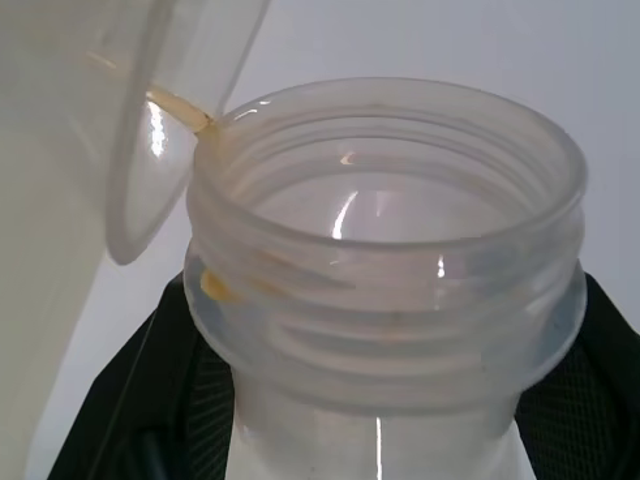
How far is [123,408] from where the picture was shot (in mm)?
62

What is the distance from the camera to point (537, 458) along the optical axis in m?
0.08

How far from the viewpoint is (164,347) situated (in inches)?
2.63

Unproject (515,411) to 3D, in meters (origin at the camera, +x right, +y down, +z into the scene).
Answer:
(0.030, 0.027, 0.082)

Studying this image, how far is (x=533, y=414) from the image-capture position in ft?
0.26

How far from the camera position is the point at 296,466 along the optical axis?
0.09 meters

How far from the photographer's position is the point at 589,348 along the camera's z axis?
2.73 inches

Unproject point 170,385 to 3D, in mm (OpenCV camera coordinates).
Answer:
(-18, 18, 63)

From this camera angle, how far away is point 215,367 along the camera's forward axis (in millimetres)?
69

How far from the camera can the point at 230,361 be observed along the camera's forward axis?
0.07 m

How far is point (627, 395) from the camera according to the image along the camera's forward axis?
0.07 m

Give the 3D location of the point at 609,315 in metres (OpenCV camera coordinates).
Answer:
(0.041, 0.010, 0.073)
